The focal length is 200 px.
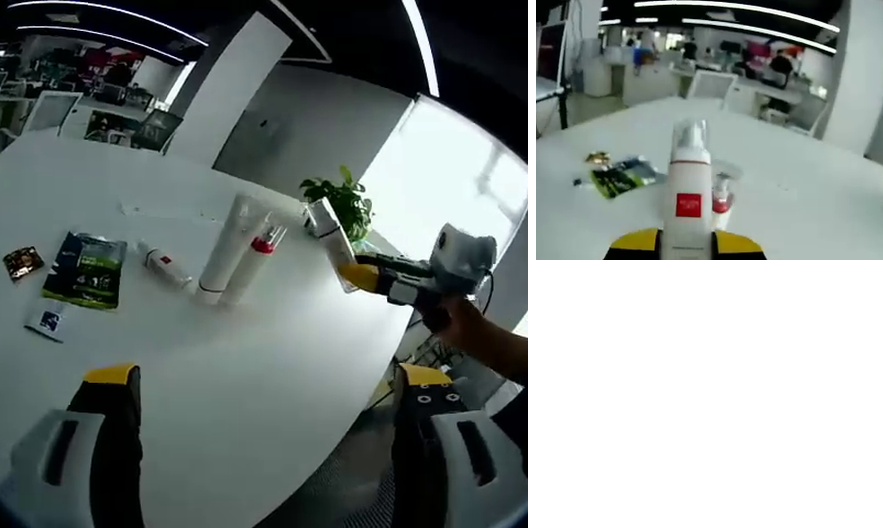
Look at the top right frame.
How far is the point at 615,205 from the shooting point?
340mm

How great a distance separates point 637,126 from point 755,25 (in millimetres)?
4259

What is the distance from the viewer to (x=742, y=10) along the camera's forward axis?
12.949 ft

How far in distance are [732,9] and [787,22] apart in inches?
50.35

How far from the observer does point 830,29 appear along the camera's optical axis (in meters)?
3.65

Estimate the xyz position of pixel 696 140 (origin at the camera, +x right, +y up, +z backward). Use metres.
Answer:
(-0.008, -0.007, -0.138)

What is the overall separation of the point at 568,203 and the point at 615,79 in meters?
3.51

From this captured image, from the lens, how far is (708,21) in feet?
13.67

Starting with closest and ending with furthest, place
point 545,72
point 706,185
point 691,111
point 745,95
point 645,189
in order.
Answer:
1. point 706,185
2. point 645,189
3. point 545,72
4. point 691,111
5. point 745,95

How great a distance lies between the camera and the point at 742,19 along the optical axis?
4028mm

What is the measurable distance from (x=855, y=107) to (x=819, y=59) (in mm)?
2350

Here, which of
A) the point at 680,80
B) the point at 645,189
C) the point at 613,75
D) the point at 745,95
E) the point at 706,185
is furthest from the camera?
the point at 613,75

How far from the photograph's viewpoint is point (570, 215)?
27.8 cm

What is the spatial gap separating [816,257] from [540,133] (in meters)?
2.20

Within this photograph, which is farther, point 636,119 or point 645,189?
point 636,119

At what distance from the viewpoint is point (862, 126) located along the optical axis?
219.8 centimetres

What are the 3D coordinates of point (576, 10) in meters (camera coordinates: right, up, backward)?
(-2.682, 2.557, -3.013)

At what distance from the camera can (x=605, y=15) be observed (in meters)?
4.05

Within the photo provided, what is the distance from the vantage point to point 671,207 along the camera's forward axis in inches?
4.19

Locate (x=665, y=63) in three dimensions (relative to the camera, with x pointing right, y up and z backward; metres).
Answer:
(-0.646, 1.009, -2.894)

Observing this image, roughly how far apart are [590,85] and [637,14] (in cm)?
237.0

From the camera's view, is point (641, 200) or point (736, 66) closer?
point (641, 200)

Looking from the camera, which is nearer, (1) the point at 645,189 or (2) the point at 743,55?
(1) the point at 645,189
